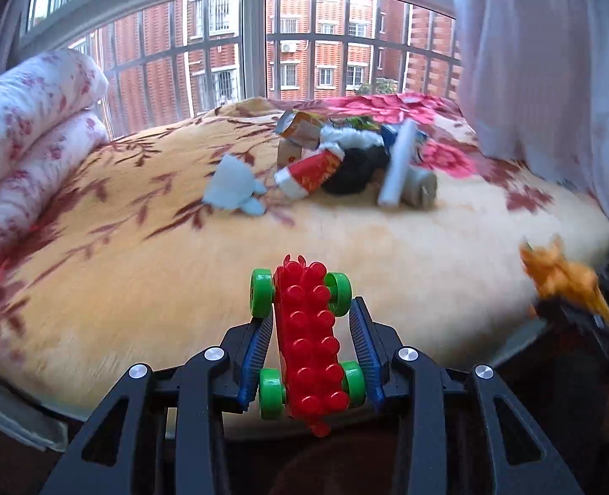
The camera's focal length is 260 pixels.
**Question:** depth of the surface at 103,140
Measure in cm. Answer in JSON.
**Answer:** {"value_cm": 49.5}

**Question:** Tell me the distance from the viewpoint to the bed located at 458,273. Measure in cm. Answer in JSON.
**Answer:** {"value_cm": 18.5}

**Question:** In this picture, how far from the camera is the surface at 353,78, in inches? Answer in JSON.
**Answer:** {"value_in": 28.8}

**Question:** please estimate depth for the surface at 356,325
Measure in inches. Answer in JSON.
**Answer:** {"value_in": 3.9}

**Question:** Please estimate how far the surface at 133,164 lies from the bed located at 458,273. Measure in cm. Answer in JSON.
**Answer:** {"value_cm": 50.9}

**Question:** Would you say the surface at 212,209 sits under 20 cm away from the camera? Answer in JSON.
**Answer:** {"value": false}

